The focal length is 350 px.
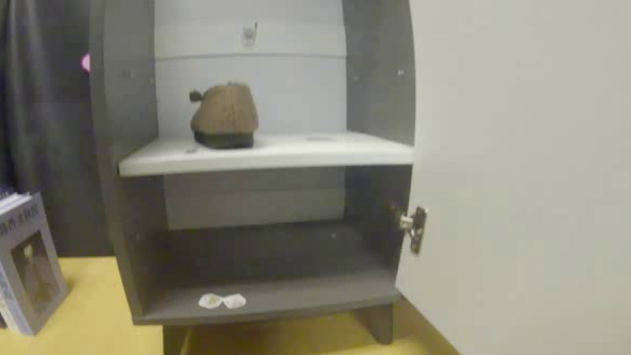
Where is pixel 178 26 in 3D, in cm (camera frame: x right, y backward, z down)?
(-22.5, -53.9, -31.9)

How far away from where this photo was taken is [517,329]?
0.807ft

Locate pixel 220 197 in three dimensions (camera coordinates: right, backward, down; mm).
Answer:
(-178, -643, 42)

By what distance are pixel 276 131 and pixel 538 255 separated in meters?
0.488

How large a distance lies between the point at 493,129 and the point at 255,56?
1.438 feet

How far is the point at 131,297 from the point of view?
0.332 metres

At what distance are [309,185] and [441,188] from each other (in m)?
0.349

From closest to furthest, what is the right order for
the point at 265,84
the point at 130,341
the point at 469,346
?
the point at 469,346, the point at 130,341, the point at 265,84

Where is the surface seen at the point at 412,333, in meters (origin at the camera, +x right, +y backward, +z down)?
(0.170, -0.512, 0.284)

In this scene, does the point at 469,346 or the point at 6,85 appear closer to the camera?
the point at 469,346

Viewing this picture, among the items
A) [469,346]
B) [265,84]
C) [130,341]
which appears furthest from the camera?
[265,84]

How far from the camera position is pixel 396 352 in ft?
1.520

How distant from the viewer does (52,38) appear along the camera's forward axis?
0.630m

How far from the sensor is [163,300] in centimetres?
38.5

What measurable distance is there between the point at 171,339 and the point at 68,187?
21.78 inches

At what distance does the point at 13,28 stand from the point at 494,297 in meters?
1.145

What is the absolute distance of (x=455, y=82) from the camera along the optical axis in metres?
0.338

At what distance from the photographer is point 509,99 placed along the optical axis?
270 mm

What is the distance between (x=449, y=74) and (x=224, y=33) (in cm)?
40.3

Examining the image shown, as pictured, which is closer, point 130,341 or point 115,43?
point 115,43

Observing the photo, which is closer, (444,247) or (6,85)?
(444,247)

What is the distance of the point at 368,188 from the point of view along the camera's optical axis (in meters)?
0.582

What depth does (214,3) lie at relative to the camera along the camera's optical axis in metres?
0.550
